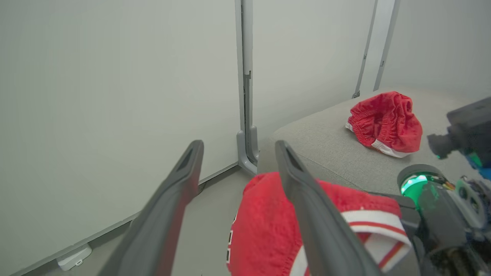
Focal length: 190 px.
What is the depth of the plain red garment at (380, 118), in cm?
46.6
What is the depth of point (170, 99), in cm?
61.2
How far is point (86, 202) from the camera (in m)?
0.55
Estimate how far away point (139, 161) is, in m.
0.61
